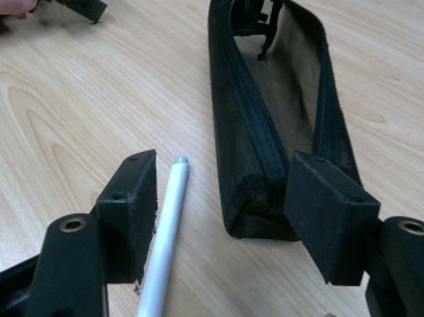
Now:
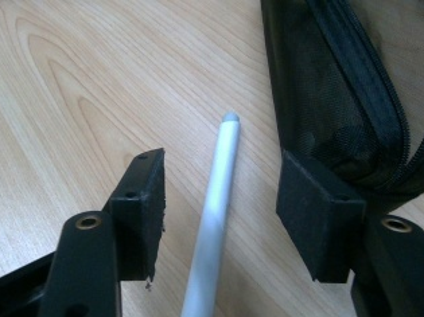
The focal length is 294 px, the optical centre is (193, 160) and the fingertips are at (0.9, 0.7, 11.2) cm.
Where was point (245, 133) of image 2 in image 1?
[194, 171]
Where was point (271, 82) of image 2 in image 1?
[214, 128]
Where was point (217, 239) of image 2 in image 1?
[167, 261]
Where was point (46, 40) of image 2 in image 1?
[25, 93]
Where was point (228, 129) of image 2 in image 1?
[177, 169]
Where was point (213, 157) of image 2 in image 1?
[165, 192]
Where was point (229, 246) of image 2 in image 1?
[176, 268]
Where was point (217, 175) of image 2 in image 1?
[167, 208]
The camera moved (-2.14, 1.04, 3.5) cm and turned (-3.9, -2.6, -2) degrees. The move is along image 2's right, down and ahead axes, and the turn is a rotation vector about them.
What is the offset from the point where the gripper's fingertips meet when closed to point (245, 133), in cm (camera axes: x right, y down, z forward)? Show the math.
In image 1: (194, 171)
Lens distortion: small
Corrected for the turn = (194, 171) rotated by (3.9, 2.6, 2) degrees = (207, 151)
Parallax in x = 207 − 245 = -38 px
Pixels from centre = 207 − 193 = 14 px
Depth = (focal length × move right − pixels from centre × move ahead) / parallax = (294 × (-2.14) − 14 × 3.5) / (-38) = (-629.16 − 49) / (-38) = -678.16 / (-38) = 17.8 cm
Right of the camera = (x − centre x) × depth / focal length = (245 − 193) × 17.8 / 294 = 3.1 cm
Down from the camera = (y − centre y) × depth / focal length = (133 − 160) × 17.8 / 294 = -1.6 cm
From the fingertips = (right, down, depth) − fingertips = (3.1, -1.6, 17.8) − (0.9, 0.7, 11.2) = (2.2, -2.3, 6.6) cm
Between the fingers? no
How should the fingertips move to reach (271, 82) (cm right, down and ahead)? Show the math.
In image 1: (214, 128)
Lens distortion: small
Corrected for the turn = (214, 128) rotated by (3.9, 2.6, 2) degrees = (229, 108)
Parallax in x = 229 − 271 = -42 px
Pixels from centre = 229 − 193 = 36 px
Depth = (focal length × move right − pixels from centre × move ahead) / parallax = (294 × (-2.14) − 36 × 3.5) / (-42) = (-629.16 − 126) / (-42) = -755.16 / (-42) = 18.0 cm
Right of the camera = (x − centre x) × depth / focal length = (271 − 193) × 18.0 / 294 = 4.8 cm
Down from the camera = (y − centre y) × depth / focal length = (82 − 160) × 18.0 / 294 = -4.8 cm
From the fingertips = (right, down, depth) − fingertips = (4.8, -4.8, 18.0) − (0.9, 0.7, 11.2) = (3.9, -5.5, 6.8) cm
Between the fingers? no
